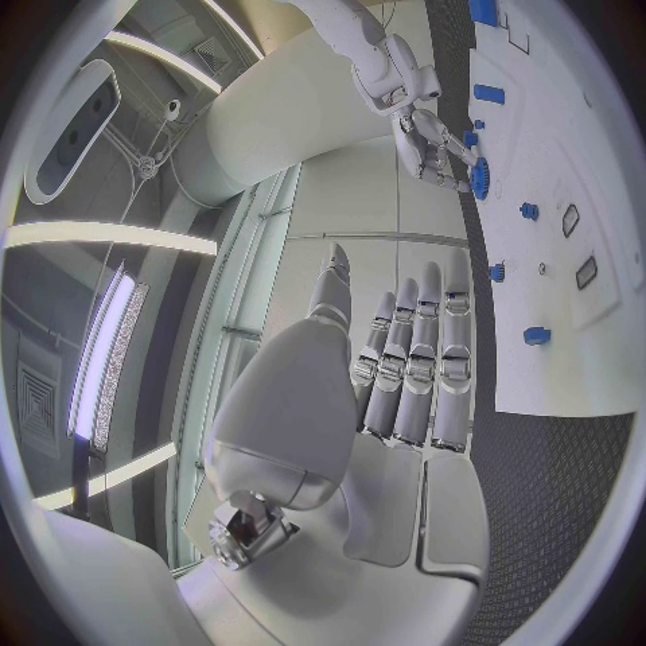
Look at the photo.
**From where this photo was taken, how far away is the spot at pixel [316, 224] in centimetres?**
125cm

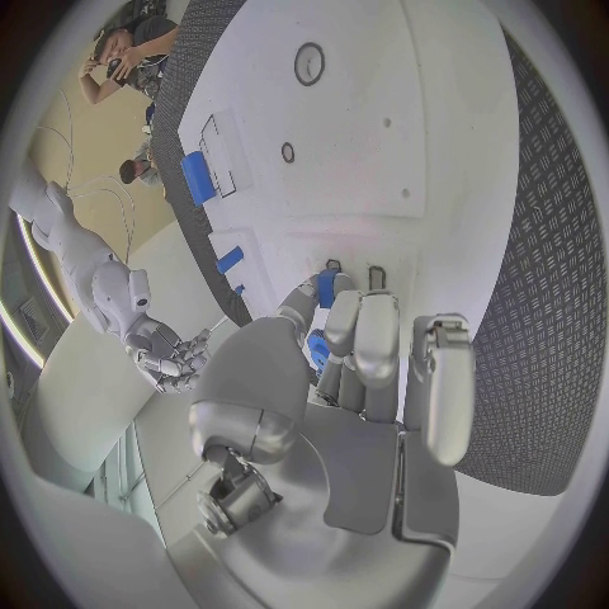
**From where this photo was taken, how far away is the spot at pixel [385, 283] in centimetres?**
11cm

